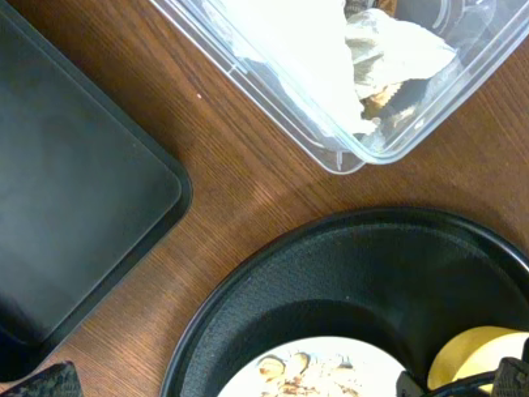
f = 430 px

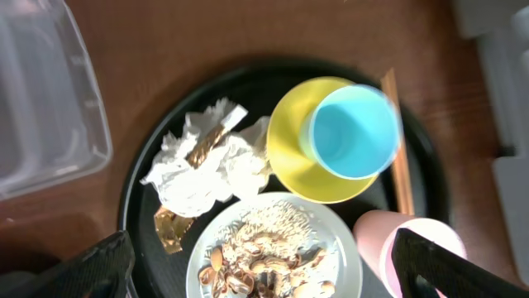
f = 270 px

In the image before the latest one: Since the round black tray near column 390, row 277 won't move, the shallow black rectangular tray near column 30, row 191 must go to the right in the image to meet it.
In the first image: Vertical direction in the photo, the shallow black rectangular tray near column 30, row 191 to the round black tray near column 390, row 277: down.
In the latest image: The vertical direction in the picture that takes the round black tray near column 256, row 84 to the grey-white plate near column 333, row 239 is down.
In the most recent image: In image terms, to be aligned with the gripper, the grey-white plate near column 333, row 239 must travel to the left.
